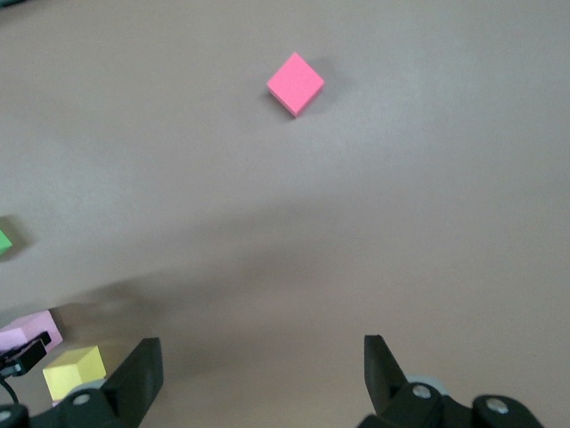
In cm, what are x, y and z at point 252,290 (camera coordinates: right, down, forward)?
(-6.1, 13.0, 60.1)

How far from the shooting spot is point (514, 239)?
1.827 ft

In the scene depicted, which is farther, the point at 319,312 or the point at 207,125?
the point at 319,312

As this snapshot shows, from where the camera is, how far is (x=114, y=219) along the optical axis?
0.60 meters

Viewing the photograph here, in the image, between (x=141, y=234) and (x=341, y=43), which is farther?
(x=141, y=234)

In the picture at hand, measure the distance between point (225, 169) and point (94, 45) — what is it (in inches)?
11.41

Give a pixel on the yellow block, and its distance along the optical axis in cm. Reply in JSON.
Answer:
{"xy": [76, 372], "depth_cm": 57.0}

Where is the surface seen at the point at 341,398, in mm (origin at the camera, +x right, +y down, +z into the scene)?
(99, 332, 623)

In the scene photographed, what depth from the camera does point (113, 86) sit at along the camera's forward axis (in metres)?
0.56

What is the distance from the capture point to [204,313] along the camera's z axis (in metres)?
0.61

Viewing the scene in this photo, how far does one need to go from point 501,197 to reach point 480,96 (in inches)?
6.39

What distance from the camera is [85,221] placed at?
1.976ft

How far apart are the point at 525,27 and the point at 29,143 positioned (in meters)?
0.81

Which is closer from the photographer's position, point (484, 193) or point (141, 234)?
point (484, 193)

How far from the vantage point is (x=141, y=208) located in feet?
1.94

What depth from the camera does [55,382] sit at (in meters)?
0.57

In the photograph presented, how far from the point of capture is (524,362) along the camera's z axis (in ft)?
1.93

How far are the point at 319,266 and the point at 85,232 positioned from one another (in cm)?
41.6
